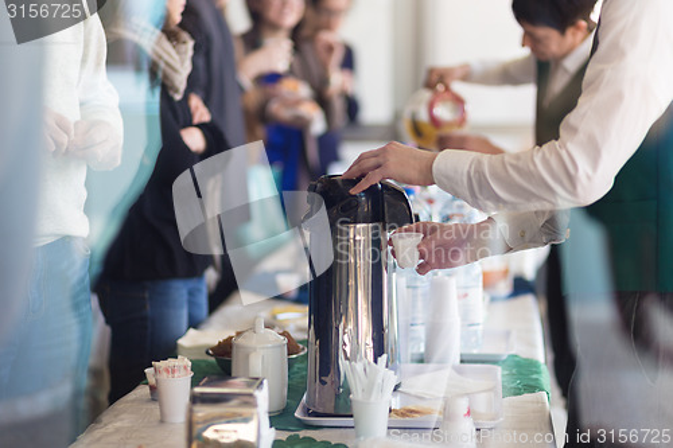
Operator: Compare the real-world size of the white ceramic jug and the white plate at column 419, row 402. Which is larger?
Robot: the white plate
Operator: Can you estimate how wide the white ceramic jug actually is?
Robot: 0.09 metres
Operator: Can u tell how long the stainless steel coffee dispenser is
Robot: 0.36 metres
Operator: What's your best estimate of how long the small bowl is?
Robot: 0.17 metres
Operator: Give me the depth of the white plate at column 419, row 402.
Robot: 1.94 metres
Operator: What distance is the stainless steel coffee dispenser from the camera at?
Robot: 1.85 metres
